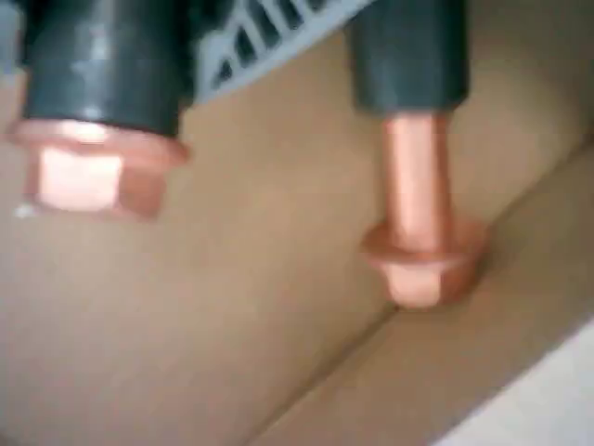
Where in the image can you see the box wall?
(520,308)

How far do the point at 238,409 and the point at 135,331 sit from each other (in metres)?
0.05

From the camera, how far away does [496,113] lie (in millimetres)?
183

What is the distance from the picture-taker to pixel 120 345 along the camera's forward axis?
0.543ft

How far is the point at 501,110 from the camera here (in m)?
0.18

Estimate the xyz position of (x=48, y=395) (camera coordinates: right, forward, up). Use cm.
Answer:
(-9.1, 15.9, -6.7)

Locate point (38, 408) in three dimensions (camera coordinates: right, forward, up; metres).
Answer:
(-0.095, 0.158, -0.072)

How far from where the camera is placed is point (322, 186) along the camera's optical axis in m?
0.18

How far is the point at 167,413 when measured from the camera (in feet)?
0.54

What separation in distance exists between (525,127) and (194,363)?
0.567ft

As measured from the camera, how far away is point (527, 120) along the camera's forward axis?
18.5 cm

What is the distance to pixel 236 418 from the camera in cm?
17.1

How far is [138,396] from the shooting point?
16.5 centimetres
